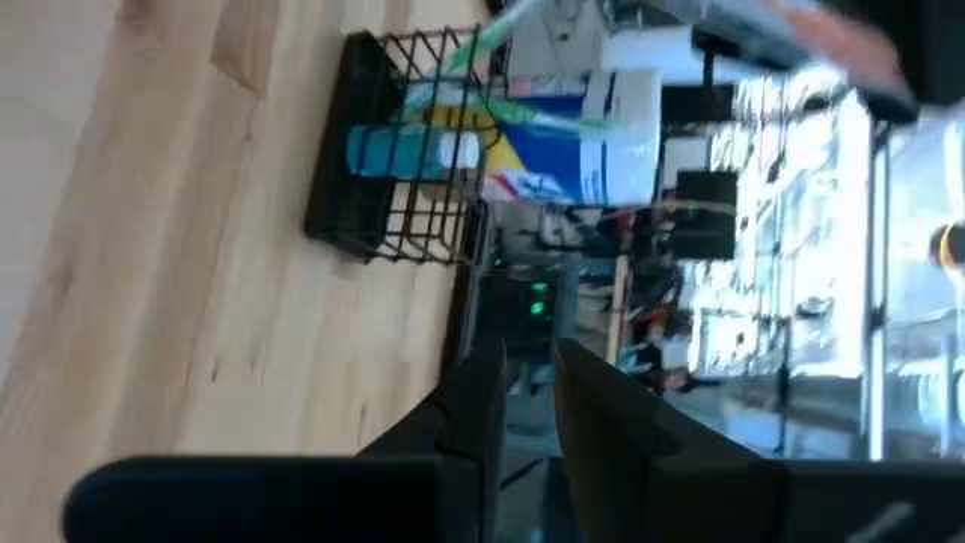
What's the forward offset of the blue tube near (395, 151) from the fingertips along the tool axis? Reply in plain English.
About 239 millimeters.

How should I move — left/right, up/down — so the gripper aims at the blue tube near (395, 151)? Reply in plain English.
Shift it 68 millimeters left and 17 millimeters up.

